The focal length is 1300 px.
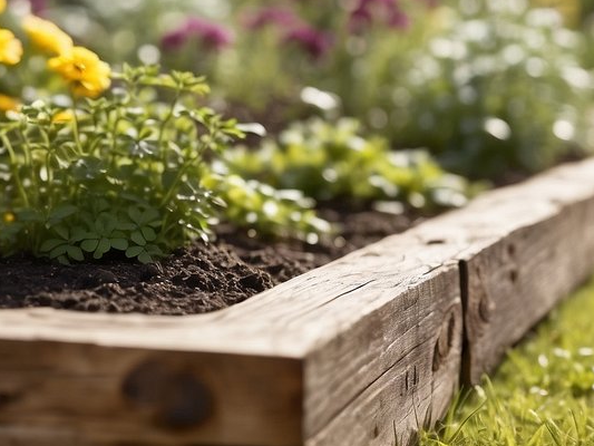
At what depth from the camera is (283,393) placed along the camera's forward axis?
196 centimetres

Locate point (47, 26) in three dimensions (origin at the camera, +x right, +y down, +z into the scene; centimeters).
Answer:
(-60, -47, 321)

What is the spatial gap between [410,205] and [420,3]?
2.31 m

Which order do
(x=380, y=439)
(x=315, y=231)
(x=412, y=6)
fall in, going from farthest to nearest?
(x=412, y=6)
(x=315, y=231)
(x=380, y=439)

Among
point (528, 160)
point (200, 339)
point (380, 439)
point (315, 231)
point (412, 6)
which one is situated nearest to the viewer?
point (200, 339)

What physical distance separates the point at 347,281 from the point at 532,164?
7.24 feet

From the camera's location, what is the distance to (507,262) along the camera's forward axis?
3.16 metres

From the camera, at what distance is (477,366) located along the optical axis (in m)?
2.98

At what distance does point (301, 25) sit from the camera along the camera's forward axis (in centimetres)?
503

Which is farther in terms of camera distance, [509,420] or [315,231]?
[315,231]

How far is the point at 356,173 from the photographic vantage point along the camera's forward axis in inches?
151

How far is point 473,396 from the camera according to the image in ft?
9.63

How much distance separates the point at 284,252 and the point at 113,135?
0.64 m

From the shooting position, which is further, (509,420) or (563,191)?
(563,191)

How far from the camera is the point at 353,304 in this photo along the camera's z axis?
228 cm

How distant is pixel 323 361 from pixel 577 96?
326cm

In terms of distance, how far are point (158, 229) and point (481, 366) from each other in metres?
0.83

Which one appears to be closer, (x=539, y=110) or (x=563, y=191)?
(x=563, y=191)

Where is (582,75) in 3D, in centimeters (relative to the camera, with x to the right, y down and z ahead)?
(110, -57, 497)

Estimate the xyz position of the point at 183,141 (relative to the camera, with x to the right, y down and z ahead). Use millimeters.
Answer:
(-245, -177, 2858)

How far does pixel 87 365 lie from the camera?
2.02m

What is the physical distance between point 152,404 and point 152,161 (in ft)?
2.69

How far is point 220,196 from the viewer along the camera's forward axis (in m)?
2.96
